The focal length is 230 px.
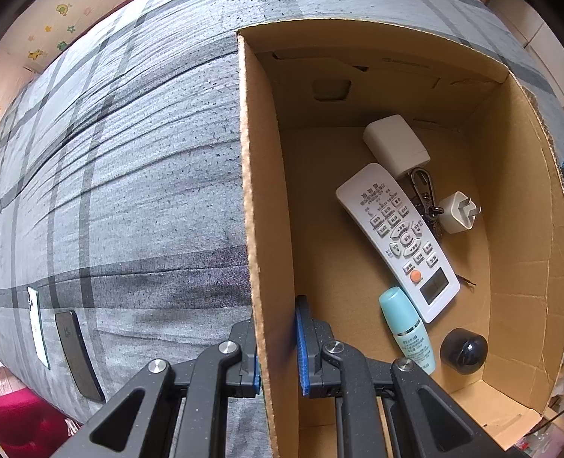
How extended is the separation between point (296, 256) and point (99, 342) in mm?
280

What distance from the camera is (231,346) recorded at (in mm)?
76

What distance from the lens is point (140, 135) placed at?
237 millimetres

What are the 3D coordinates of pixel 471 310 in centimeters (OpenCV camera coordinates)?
(18.5, 7.5, 15.8)

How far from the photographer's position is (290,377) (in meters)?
0.094

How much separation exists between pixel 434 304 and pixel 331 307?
0.090m

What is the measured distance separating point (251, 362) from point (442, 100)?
239 mm

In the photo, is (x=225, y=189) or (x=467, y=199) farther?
(x=225, y=189)

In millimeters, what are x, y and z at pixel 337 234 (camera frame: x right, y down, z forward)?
(45, 4, 184)

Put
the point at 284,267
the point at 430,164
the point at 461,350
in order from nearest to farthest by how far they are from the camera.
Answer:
1. the point at 284,267
2. the point at 461,350
3. the point at 430,164

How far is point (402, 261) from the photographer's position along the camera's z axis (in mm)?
157

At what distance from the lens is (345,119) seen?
0.187 m

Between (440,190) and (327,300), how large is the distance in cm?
14.7

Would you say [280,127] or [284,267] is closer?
[284,267]

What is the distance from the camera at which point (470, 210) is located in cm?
14.6

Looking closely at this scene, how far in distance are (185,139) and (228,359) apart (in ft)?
0.744

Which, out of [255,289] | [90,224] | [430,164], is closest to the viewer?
[255,289]

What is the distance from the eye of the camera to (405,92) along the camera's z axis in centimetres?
14.7

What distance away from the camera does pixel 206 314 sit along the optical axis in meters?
0.191

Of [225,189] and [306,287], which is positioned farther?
[225,189]

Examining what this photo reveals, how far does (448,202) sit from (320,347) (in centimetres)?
16.0

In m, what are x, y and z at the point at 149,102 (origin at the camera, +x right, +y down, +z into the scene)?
(-0.180, -0.177, 0.245)

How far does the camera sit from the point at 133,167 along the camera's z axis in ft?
0.755
